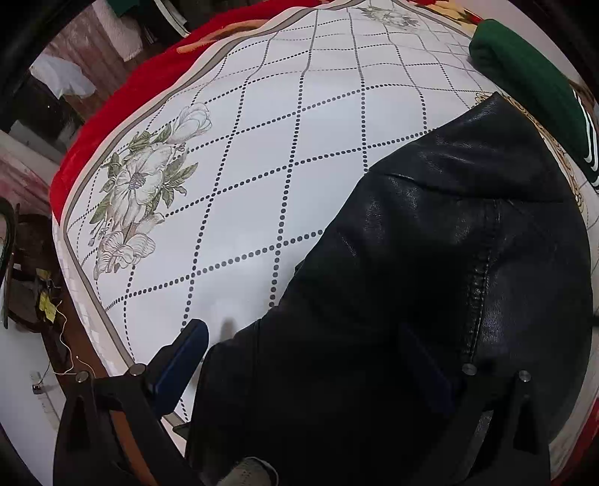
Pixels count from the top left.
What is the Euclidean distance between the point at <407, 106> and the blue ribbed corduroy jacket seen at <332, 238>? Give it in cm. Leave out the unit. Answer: not in view
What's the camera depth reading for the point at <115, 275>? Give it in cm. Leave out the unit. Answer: 14.4
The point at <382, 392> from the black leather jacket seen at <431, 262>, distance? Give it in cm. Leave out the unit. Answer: 7.1
